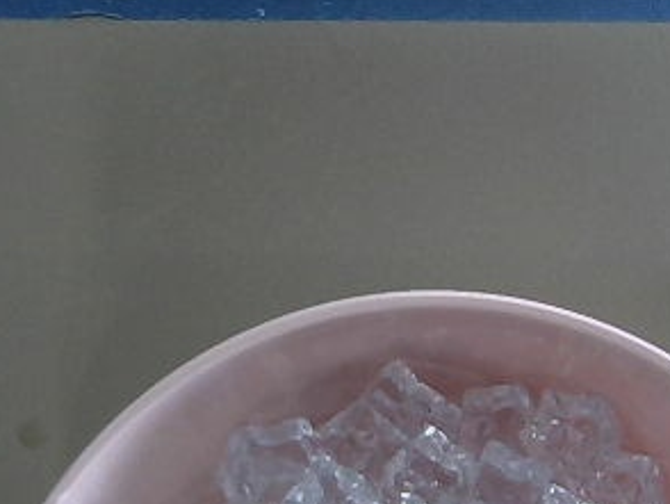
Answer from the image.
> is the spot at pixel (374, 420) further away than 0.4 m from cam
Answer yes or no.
no
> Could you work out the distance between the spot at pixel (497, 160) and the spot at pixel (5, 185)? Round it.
About 0.16 m.
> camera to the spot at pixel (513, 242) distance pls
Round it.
Close to 0.33 m.
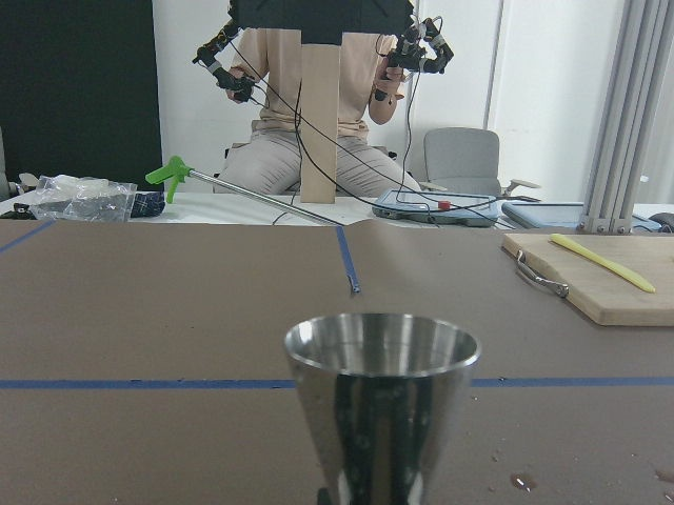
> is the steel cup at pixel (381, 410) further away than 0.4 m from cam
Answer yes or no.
no
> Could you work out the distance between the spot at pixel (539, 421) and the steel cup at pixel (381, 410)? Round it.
About 0.18 m.
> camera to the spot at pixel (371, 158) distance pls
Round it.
Close to 1.61 m.
